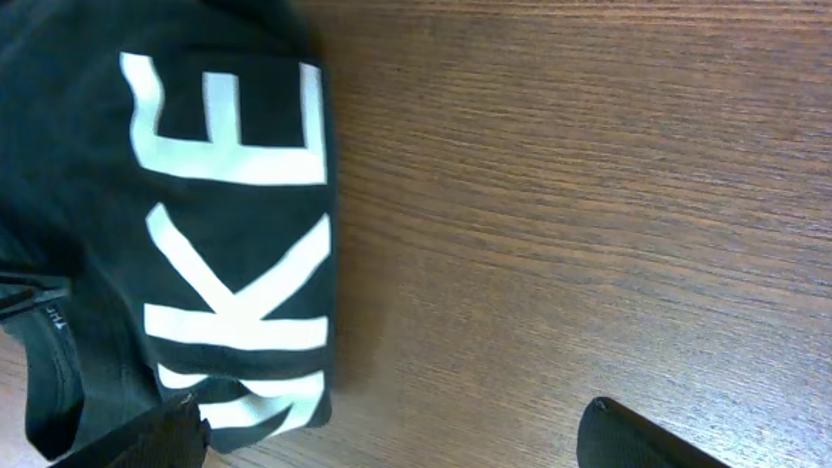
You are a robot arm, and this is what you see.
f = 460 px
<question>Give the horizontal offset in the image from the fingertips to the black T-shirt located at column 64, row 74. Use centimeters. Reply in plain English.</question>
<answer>Looks like 14.6 cm left.</answer>
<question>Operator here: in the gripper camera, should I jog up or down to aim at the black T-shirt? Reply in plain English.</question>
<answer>Move the hand up.</answer>
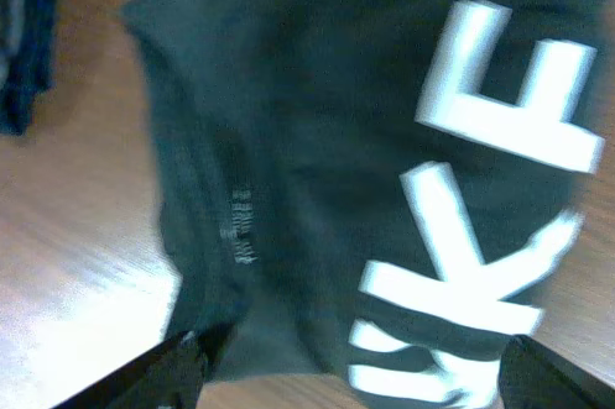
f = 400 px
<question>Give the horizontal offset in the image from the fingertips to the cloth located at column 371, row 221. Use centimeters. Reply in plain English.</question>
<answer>Looks like 0.8 cm right.</answer>
